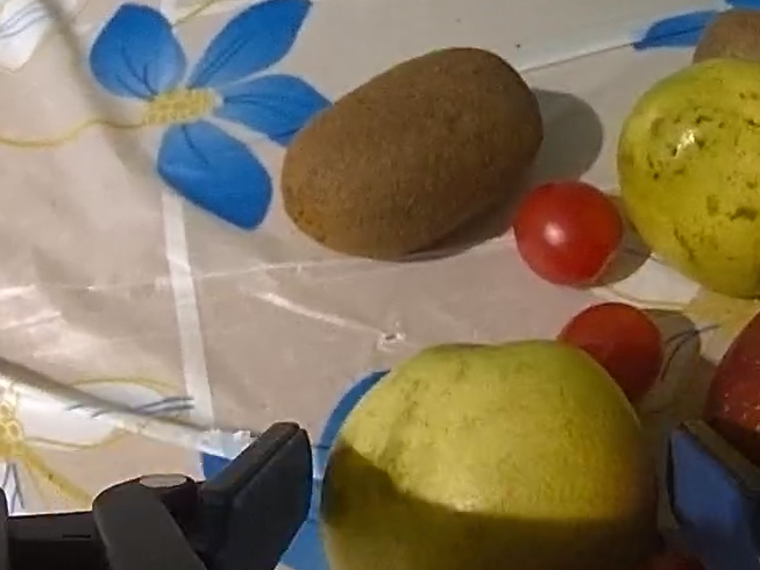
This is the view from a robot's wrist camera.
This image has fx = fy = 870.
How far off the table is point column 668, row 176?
Roughly 1.7in.
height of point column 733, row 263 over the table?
Roughly 1.1in.
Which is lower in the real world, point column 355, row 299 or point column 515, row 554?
Point column 355, row 299.
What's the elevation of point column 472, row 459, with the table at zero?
Roughly 2.6in.
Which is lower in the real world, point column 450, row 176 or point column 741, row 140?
Point column 450, row 176.
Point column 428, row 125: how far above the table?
Roughly 1.4in.
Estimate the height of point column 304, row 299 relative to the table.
Roughly 0.0in.
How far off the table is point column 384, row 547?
Roughly 2.2in.
